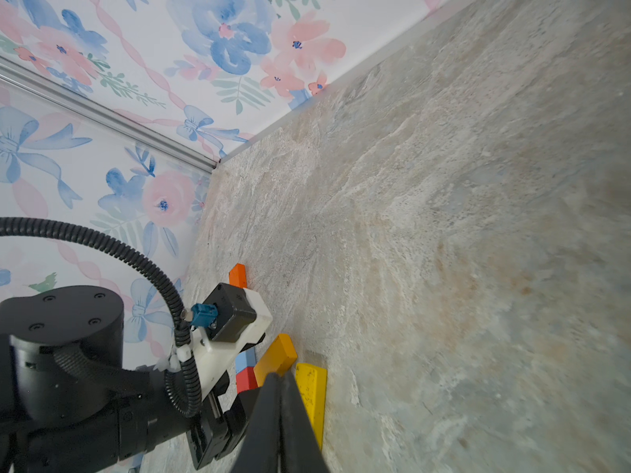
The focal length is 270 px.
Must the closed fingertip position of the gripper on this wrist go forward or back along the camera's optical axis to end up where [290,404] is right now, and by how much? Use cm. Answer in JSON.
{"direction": "back", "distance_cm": 1.9}

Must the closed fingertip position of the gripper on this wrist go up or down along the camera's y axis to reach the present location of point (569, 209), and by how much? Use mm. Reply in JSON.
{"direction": "up", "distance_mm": 65}

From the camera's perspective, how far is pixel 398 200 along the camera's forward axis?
0.252 metres

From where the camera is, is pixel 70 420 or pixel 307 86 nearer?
pixel 70 420

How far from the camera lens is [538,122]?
0.637 ft

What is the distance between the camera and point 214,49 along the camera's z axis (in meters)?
0.381

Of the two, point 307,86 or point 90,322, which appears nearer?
point 90,322

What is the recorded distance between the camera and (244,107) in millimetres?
486

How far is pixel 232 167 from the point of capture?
57.6cm

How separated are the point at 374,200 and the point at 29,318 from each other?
271 millimetres

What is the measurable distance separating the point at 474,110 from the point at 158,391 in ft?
1.054

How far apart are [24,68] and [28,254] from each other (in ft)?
1.152

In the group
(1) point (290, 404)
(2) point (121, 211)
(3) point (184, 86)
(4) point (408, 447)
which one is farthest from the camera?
(2) point (121, 211)

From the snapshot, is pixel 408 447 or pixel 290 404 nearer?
pixel 290 404

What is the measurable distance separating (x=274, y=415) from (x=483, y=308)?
0.165 meters

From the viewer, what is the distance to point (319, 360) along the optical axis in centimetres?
26.7

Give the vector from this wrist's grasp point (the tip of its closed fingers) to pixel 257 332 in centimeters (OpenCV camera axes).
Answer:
(-3.6, 2.1, 11.4)

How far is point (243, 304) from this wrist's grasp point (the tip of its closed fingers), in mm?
107

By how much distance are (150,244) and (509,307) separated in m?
0.693

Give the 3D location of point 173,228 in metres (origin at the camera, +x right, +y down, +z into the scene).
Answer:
(-0.377, -0.021, 0.659)

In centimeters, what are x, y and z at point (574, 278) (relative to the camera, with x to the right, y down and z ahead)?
(13.8, 2.1, 16.2)

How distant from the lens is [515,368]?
0.553ft

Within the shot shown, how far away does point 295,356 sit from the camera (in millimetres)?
284

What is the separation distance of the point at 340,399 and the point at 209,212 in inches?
19.96

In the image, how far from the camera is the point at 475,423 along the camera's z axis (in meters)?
0.173

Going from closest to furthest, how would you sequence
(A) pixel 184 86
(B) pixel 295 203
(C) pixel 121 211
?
(B) pixel 295 203
(A) pixel 184 86
(C) pixel 121 211

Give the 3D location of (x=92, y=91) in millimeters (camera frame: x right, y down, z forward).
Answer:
(-469, -285, 499)
